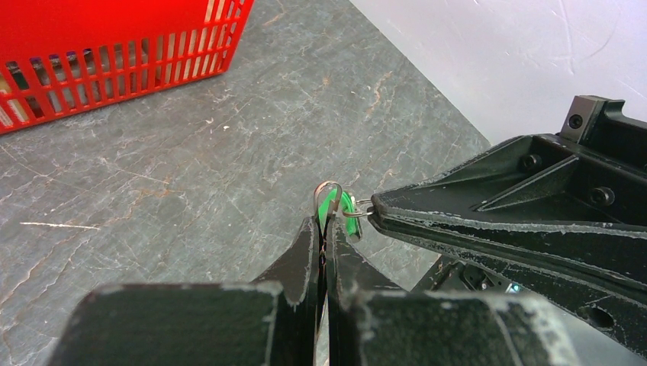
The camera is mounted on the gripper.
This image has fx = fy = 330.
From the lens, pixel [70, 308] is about 314 millimetres away.
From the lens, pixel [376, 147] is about 587 millimetres away.
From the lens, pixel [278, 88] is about 569 millimetres away.
